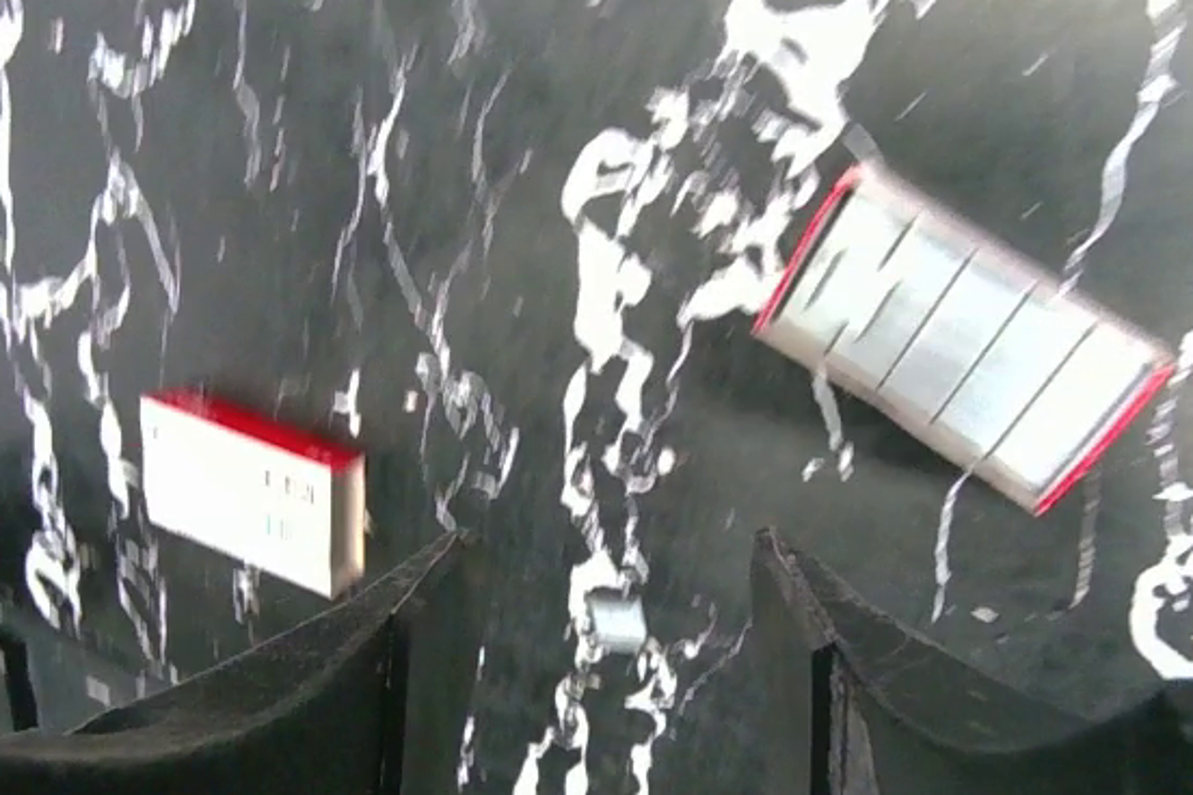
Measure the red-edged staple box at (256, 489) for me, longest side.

7.0 cm

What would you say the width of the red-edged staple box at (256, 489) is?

4.2 cm

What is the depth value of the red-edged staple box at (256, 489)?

25.9 cm

